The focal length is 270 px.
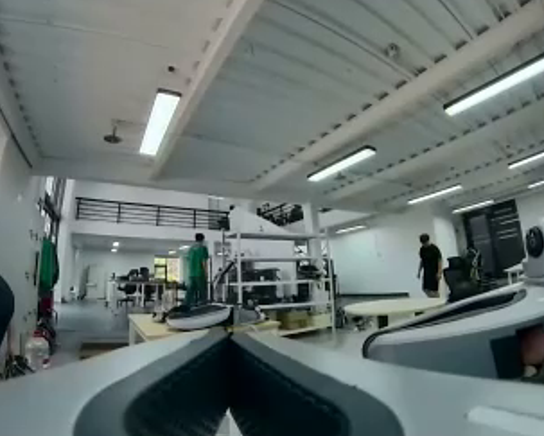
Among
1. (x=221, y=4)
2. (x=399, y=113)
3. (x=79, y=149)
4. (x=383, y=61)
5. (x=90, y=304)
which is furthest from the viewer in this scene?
(x=90, y=304)

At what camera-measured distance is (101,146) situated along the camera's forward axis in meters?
3.215

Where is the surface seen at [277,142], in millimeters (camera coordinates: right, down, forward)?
(91, -1054, 3715)

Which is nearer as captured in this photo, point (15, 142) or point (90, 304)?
point (15, 142)

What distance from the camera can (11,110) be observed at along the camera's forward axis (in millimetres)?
1902

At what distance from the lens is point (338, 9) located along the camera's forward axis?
5.541 feet

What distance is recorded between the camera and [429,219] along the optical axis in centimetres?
541.6

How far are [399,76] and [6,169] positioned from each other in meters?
4.458

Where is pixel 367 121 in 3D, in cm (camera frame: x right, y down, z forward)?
(114.0, -111.8, 305.0)

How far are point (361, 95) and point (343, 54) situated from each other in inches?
28.24

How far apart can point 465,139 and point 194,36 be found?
4196 millimetres

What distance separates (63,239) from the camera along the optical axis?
413.5cm

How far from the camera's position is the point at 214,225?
17.264 ft

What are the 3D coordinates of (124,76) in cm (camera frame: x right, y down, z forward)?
(-132.0, -131.4, 205.2)

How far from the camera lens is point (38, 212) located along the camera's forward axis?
2416 millimetres

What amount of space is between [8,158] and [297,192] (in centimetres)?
462.1

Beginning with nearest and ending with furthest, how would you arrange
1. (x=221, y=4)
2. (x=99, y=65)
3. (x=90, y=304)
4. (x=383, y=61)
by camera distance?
(x=221, y=4), (x=99, y=65), (x=383, y=61), (x=90, y=304)

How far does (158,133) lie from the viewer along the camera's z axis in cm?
245.0

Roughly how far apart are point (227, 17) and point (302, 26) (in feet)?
1.970

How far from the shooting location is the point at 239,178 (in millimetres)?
4957

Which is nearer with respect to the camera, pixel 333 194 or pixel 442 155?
pixel 442 155

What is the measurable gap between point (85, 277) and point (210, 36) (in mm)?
4671

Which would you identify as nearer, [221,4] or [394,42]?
[221,4]
